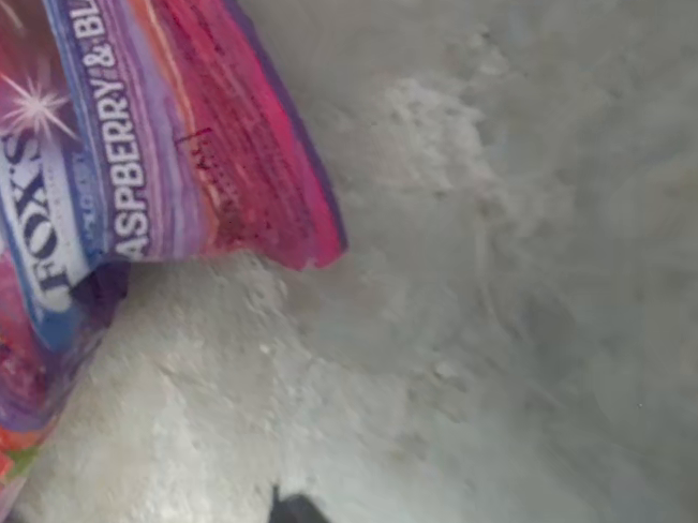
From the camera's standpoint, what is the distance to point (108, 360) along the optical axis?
155 mm

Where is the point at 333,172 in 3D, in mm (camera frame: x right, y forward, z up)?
(-3, 139, 15)

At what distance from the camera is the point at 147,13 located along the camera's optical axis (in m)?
0.109

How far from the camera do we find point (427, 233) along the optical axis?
136 mm

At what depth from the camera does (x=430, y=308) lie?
138 mm

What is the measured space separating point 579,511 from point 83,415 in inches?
3.50

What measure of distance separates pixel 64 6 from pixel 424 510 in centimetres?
9.8

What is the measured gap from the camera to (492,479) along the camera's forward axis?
5.46 inches

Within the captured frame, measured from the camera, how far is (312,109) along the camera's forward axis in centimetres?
13.8

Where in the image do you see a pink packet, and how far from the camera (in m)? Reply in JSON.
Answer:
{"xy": [13, 106], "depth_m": 0.102}

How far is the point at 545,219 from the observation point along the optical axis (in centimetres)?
13.2

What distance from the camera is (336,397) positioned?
0.144 metres

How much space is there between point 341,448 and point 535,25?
74 millimetres

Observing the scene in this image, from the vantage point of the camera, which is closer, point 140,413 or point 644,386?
point 644,386

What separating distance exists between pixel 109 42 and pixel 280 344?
2.52 inches

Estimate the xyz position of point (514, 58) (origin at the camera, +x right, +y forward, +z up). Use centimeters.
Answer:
(2.4, 13.0, 3.0)
